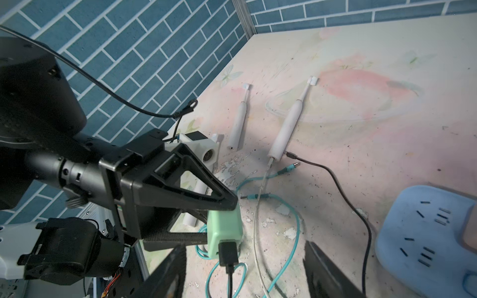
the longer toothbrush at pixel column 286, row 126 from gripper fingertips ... 27.1 centimeters
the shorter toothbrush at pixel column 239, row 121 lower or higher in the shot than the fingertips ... higher
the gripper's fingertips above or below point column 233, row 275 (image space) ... above
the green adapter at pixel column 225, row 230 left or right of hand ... left
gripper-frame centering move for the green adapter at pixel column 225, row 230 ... 1.3 centimeters to the left; 2.7 centimeters down
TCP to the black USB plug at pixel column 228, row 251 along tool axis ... 2.6 centimeters
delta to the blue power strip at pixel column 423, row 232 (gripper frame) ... 18.6 centimeters to the right; 5.5 centimeters down; 5.9 centimeters forward
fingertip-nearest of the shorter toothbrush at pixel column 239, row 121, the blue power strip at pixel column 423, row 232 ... the blue power strip
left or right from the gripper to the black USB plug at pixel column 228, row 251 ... left
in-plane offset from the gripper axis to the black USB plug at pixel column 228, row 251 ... 1.1 centimeters to the left; 3.9 centimeters down
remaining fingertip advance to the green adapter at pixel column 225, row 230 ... 3.6 centimeters
